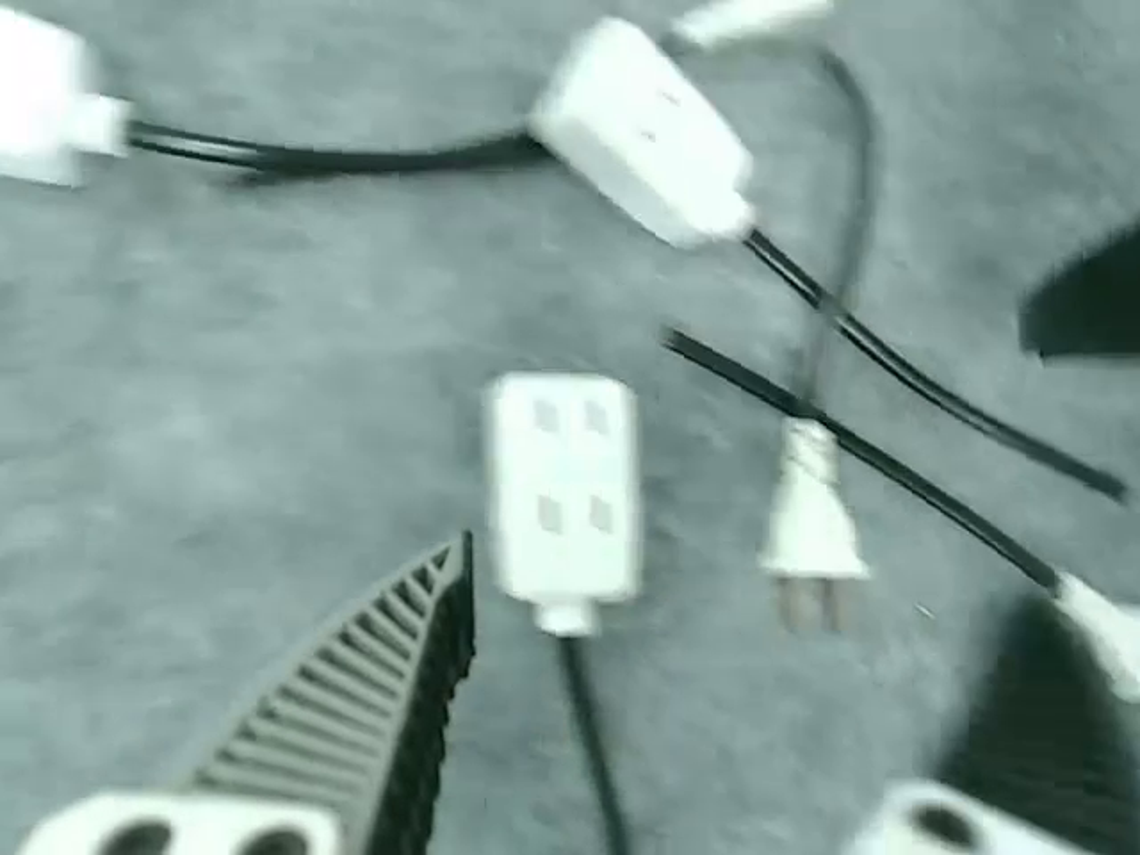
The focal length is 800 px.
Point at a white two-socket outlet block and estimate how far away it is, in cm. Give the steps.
Location: (561, 483)
Edge pixels: (557, 373), (569, 636)
Size in the image = sqrt((569 - 557)^2 + (636 - 373)^2) = 263 px
True size ≈ 6.0 cm
Distance = focal length * true size / size in the image = 800 * 6.0 / 263 = 18.3 cm
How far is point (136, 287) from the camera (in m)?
0.185
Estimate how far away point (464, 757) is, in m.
0.182
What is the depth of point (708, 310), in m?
0.221
